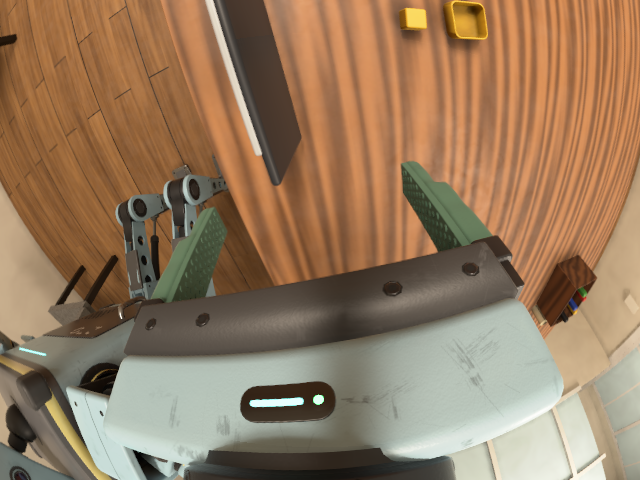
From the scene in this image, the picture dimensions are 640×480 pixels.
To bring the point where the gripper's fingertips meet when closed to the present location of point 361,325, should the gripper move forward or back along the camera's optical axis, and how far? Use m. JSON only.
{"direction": "back", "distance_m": 0.096}

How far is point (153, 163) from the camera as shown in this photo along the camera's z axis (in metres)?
1.06

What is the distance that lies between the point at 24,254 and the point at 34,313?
1.551 feet

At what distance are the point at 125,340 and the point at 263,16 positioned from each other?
51.9cm

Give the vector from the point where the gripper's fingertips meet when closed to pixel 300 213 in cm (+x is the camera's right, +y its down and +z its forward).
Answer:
(-2.5, -1.9, 27.8)

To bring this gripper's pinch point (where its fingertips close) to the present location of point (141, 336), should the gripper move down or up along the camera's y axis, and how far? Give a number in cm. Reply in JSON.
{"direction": "down", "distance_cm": 5.4}

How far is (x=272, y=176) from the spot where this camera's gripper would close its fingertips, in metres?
0.09

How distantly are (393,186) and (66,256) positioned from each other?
2324mm

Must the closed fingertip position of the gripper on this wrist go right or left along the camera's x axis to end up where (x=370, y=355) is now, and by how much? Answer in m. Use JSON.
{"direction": "right", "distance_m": 0.017}

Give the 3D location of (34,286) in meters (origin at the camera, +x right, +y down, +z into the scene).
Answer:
(-2.281, 0.371, 1.186)

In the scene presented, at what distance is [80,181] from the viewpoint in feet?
3.45

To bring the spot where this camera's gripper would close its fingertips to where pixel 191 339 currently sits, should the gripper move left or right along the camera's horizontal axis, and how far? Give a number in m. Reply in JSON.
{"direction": "left", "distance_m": 0.027}

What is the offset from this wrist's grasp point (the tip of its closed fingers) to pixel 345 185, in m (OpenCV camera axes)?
(0.046, -0.060, 0.251)

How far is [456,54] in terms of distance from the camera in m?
0.27

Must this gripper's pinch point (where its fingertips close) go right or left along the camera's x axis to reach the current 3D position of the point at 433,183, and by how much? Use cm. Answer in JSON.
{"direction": "right", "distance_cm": 6.0}

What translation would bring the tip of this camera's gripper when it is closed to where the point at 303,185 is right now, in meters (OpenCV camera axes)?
(-0.018, -0.059, 0.247)

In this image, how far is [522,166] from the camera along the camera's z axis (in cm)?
38.1

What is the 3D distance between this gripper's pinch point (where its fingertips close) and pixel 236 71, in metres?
0.12

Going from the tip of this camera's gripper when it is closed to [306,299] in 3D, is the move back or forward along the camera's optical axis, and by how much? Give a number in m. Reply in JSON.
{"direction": "back", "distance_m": 0.087}

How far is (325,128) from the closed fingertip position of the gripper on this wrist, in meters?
0.23
